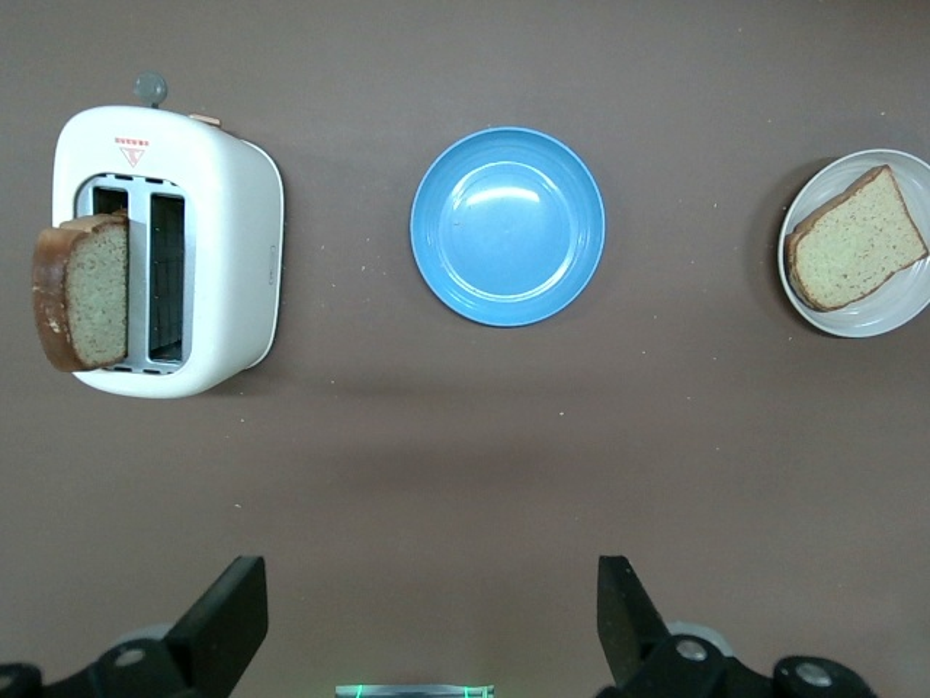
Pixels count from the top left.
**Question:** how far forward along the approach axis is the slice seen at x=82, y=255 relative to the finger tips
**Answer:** 8.6 in.

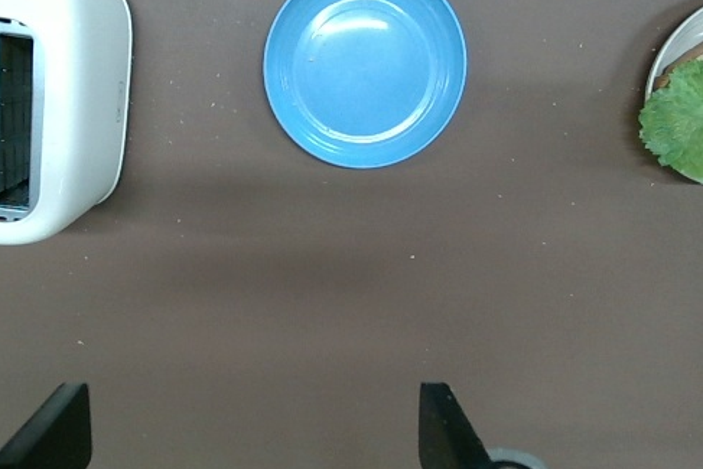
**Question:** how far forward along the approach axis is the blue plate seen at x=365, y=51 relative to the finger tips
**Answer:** 16.1 in.

